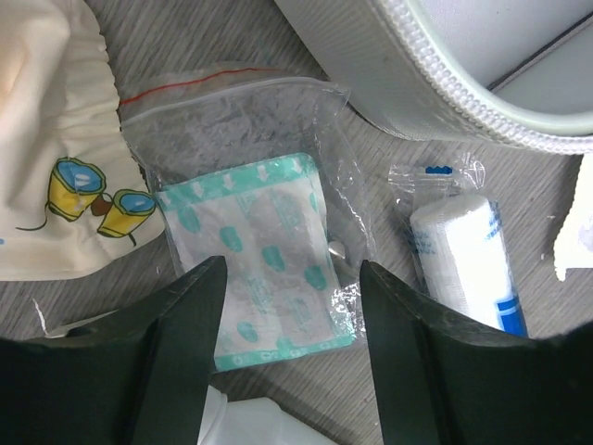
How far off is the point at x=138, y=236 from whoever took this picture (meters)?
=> Around 0.140 m.
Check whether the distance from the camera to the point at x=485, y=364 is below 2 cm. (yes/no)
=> No.
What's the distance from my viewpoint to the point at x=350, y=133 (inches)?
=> Somewhere near 5.8 in.
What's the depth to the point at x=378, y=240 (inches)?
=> Estimated at 6.3 in.
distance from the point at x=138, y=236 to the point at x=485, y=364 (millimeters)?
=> About 127 mm apart.
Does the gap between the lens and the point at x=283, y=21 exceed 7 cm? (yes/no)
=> Yes.
